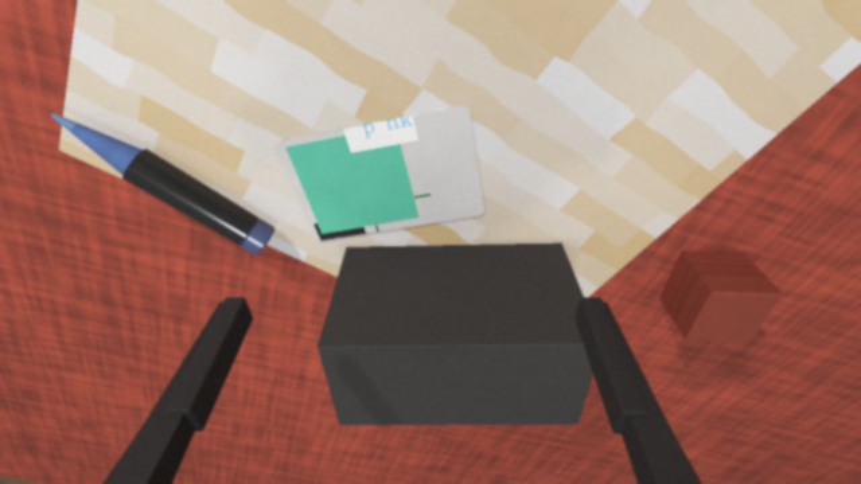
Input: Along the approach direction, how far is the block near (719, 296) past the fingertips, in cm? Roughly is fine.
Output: about 5 cm
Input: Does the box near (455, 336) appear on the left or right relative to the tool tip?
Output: right
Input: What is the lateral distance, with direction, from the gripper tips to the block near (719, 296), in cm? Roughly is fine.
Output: 13 cm to the right
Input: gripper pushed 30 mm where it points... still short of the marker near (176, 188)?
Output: yes
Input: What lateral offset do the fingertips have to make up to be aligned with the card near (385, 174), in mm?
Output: 16 mm to the left
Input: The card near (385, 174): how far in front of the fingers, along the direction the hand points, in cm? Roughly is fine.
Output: about 9 cm
